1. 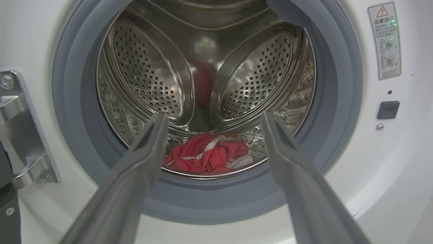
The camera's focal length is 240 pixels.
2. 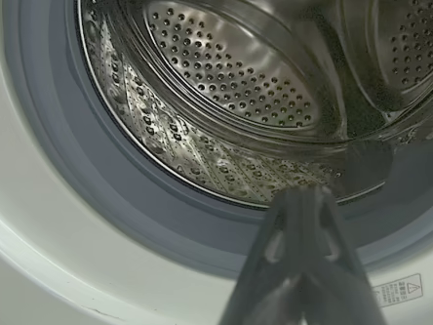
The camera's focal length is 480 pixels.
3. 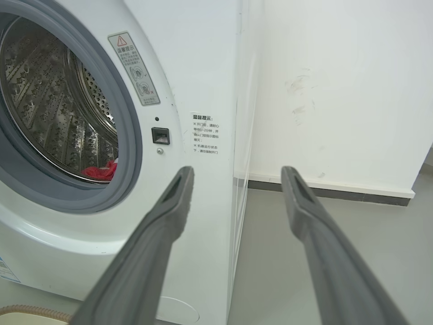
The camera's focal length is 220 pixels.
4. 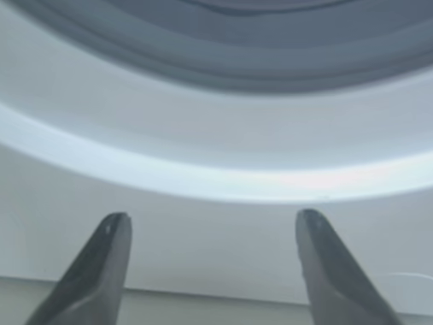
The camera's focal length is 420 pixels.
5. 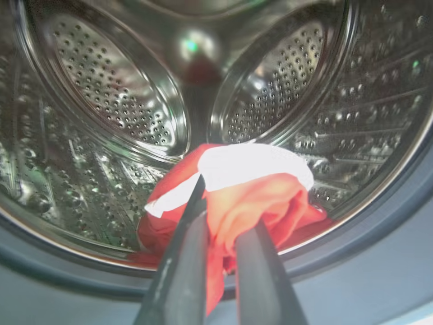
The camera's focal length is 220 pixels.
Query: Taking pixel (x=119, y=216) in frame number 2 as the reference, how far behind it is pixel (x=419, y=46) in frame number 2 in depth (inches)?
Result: 10.2
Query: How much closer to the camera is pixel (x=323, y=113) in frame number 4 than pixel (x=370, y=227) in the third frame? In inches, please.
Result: 20.6
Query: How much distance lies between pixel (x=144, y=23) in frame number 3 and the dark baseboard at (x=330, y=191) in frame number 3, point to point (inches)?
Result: 36.5
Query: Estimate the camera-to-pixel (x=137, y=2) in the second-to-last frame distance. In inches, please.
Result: 10.0
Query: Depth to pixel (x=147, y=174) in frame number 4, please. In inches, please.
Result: 11.8
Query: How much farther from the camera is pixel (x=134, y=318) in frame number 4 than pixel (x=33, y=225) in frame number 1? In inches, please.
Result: 5.8
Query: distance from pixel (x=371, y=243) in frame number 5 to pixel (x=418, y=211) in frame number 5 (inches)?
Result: 1.9
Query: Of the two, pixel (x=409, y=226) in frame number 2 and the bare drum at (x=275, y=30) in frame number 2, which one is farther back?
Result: bare drum at (x=275, y=30) in frame number 2
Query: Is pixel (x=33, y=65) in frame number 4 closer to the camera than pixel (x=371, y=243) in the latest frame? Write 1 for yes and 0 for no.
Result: 0
